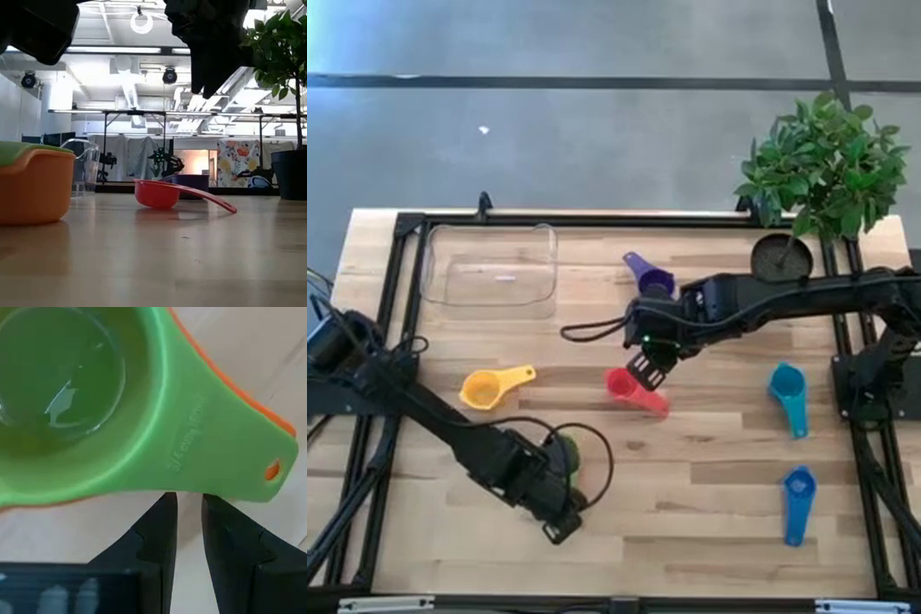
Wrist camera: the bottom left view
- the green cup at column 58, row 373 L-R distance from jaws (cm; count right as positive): -6
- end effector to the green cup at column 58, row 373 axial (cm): 3
